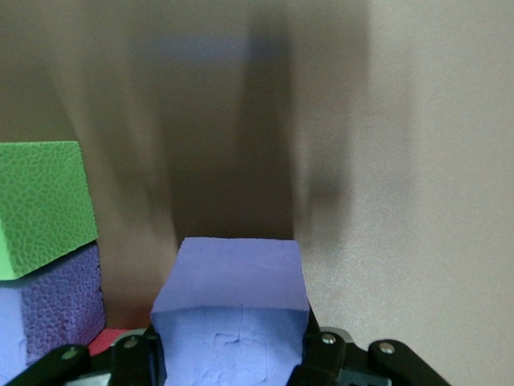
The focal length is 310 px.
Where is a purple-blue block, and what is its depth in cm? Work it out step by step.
Location: (230, 310)
Opposite edges: (152, 311), (308, 311)
Apparent size = 308 - 152 = 156 px
Actual size ~ 5.8 cm
Distance = focal length * actual size / apparent size = 310 * 5.8 / 156 = 11.5 cm
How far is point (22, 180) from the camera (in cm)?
14.3
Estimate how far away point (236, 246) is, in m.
0.160
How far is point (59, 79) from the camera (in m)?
0.181
